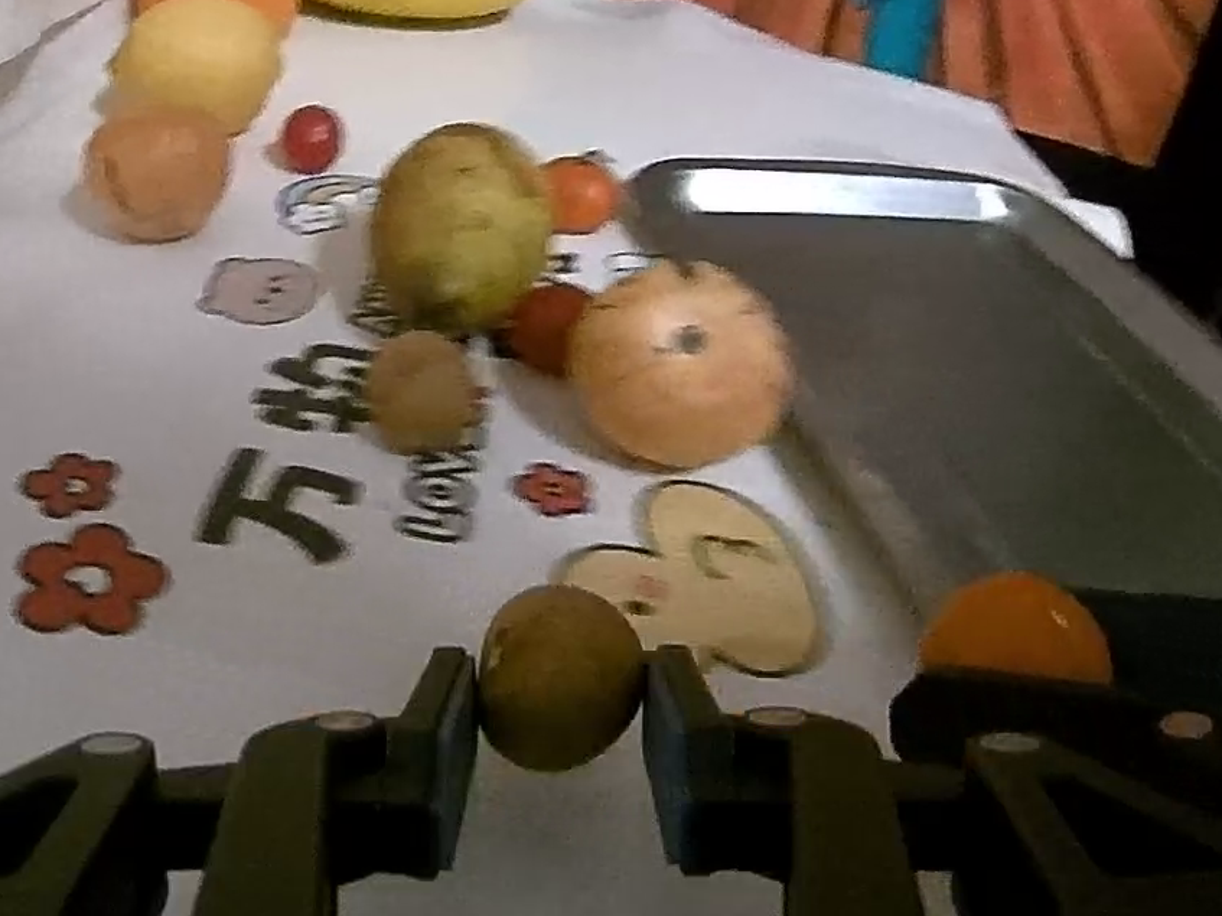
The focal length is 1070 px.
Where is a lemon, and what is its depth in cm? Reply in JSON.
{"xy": [196, 67], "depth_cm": 35.4}
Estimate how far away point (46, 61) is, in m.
0.389
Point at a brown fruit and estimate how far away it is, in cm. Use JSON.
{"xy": [156, 175], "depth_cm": 29.0}
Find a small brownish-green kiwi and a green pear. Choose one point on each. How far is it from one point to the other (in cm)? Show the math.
Small brownish-green kiwi: at (560, 675), depth ≈ 15.0 cm
Green pear: at (459, 243), depth ≈ 26.7 cm
Gap in the image plane ≈ 8.5 cm
Depth gap = 26.7 - 15.0 = 11.7 cm
Total distance = √(gap in the image plane² + depth gap²) = √(8.5² + 11.7²) = 14.5 cm
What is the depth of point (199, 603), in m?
0.198
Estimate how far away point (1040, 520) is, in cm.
27.2
